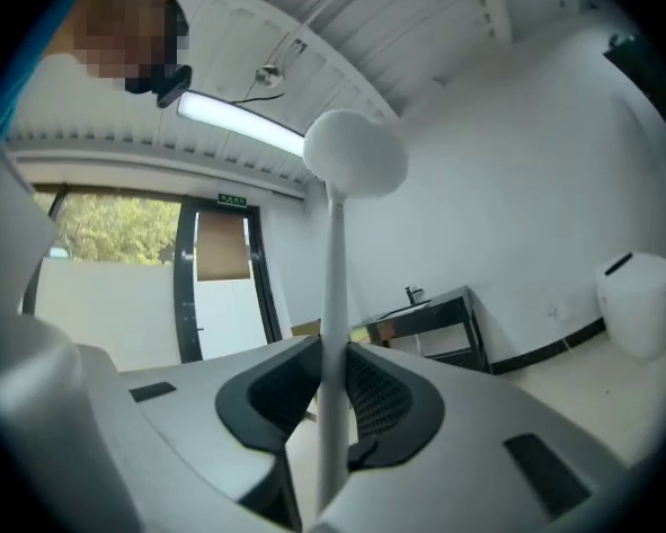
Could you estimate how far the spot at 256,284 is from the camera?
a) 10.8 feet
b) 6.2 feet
b) 6.2 feet

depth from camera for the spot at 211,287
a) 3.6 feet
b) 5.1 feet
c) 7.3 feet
b) 5.1 feet

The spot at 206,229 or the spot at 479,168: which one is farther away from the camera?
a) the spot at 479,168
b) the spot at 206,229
b) the spot at 206,229

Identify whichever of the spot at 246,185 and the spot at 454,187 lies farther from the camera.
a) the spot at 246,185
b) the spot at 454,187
a) the spot at 246,185

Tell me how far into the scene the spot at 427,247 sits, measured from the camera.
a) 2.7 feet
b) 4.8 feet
b) 4.8 feet

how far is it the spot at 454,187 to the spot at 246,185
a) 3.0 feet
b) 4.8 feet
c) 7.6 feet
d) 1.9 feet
c) 7.6 feet

